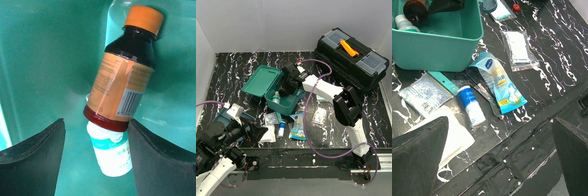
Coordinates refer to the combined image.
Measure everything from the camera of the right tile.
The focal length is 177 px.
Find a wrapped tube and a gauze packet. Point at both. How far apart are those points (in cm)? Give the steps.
Wrapped tube: at (471, 107), depth ≈ 36.0 cm
Gauze packet: at (424, 94), depth ≈ 34.6 cm
Offset in the image plane ≈ 9.3 cm
Depth offset = 36.0 − 34.6 = 1.4 cm
Distance = √(offset in the image plane² + depth offset²) = √(9.3² + 1.4²) = 9.4 cm
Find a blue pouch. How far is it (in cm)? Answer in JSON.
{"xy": [498, 81], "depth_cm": 39.9}
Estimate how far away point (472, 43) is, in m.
0.31
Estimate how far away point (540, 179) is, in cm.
38.9
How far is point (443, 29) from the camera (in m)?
0.43
